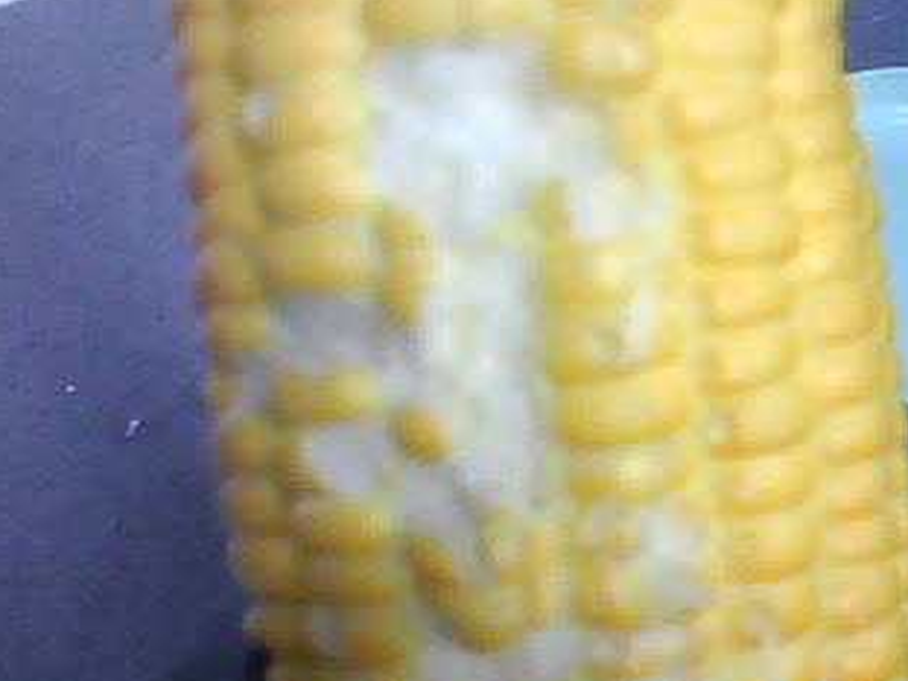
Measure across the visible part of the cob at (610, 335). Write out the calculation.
Physical size: about 4.5 cm
Opposite edges: (211, 380), (887, 305)
Size in the image = sqrt((887 - 211)^2 + (380 - 305)^2) = 680 px
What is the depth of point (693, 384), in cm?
8.8
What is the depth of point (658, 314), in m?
0.087
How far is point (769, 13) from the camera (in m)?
0.092
